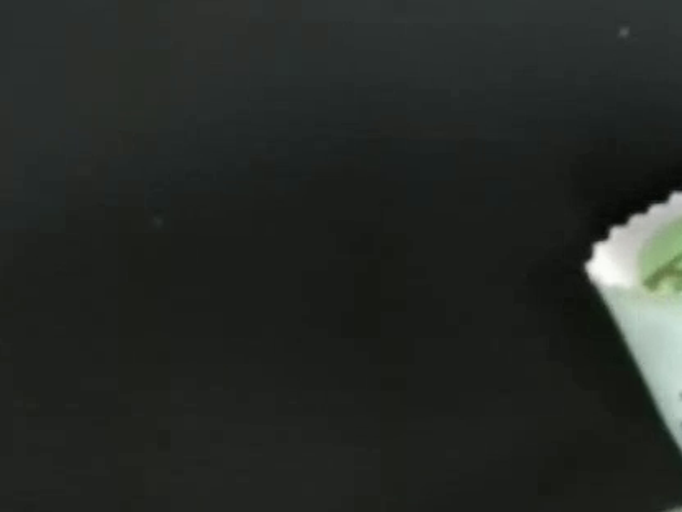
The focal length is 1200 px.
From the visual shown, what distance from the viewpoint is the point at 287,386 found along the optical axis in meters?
0.19

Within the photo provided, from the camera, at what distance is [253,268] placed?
181mm

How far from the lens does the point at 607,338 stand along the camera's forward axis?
0.17 m

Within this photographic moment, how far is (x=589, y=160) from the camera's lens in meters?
0.16

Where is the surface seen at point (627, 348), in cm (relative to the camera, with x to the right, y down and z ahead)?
(4.1, 1.3, 16.9)

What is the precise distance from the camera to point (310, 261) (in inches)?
7.02

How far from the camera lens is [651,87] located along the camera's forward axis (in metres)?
0.16

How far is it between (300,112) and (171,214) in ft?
0.08

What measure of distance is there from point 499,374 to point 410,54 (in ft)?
0.15

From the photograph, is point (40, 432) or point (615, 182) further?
point (40, 432)

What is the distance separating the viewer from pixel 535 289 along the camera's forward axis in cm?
17.1

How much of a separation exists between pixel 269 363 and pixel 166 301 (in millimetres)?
17

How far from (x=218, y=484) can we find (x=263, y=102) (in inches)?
2.40

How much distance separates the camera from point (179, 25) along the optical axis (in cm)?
17.2

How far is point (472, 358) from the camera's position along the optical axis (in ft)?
0.58

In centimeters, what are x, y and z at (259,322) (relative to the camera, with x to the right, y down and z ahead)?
(-1.1, 1.0, 18.3)

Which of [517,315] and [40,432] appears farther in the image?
[40,432]

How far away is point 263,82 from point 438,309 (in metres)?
0.04

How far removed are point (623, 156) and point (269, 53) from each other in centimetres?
4.9

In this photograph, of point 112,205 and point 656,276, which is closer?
point 656,276

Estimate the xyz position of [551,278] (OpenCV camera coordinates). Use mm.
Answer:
(30, 3, 169)
